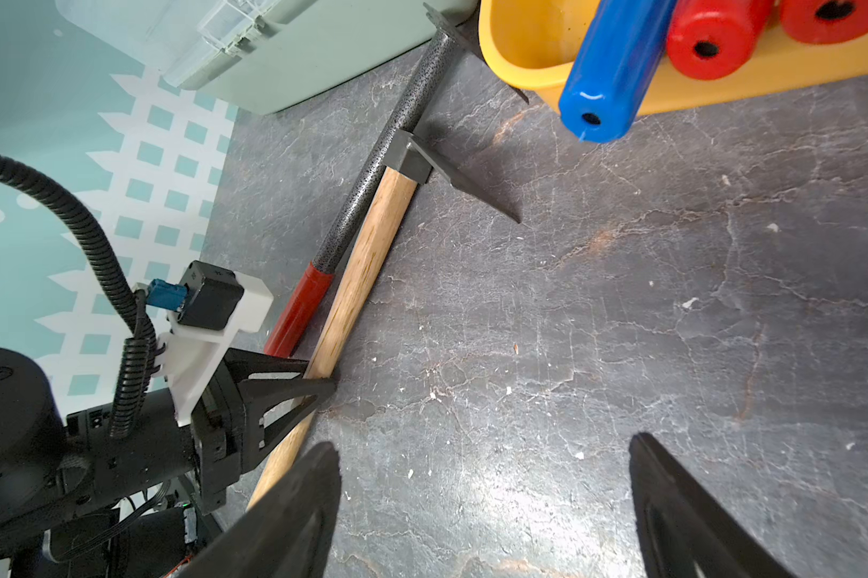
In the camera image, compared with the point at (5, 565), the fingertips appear higher.
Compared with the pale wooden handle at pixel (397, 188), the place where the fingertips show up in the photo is lower.
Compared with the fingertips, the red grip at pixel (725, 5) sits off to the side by 6.8 cm to the right.
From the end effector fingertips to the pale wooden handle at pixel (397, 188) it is 24.0 cm.
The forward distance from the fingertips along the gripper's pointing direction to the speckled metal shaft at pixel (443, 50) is 28.0 cm.
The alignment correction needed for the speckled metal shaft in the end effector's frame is 3.3 cm to the left and 10.4 cm up.
